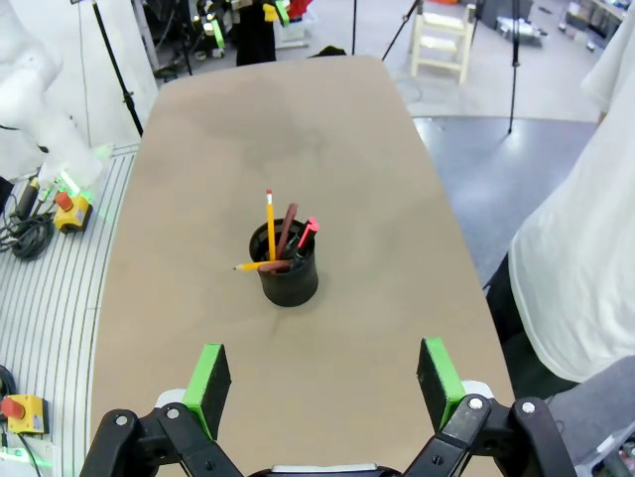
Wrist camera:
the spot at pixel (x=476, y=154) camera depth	2.0 metres
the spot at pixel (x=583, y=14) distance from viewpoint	3.6 metres
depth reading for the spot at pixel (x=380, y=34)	2.9 metres
